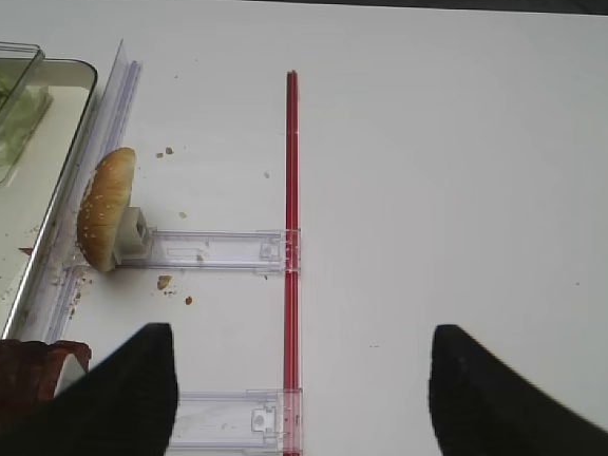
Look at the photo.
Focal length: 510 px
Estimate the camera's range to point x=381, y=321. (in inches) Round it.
15
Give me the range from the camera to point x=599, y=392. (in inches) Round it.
14
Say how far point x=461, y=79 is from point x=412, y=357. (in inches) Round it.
13
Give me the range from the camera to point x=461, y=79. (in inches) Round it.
22
